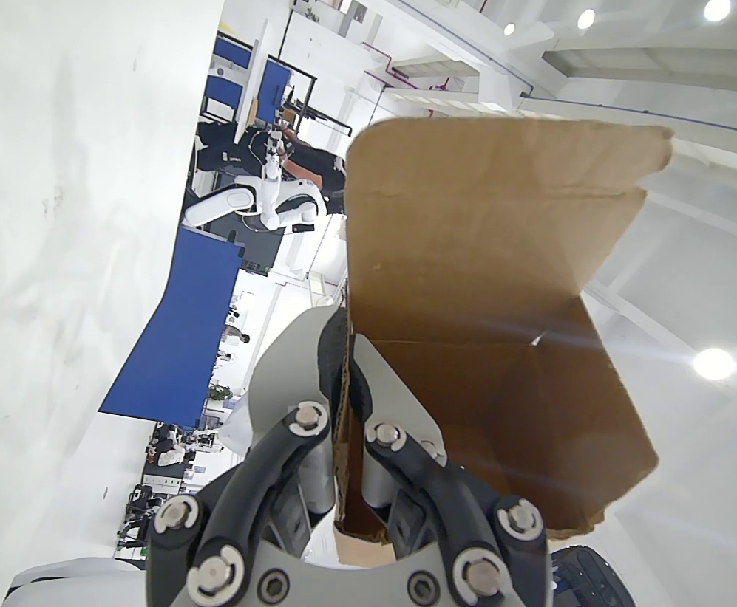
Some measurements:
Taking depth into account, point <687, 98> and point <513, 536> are 22ft apart.
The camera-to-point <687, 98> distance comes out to 15ft.
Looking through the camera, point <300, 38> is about 22ft away.
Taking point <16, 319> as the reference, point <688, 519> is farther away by 12ft.
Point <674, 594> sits 12ft from the camera.
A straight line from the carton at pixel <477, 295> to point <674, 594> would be 20ft long.
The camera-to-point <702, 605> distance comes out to 11ft.
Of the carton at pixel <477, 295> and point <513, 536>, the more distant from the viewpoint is the carton at pixel <477, 295>.
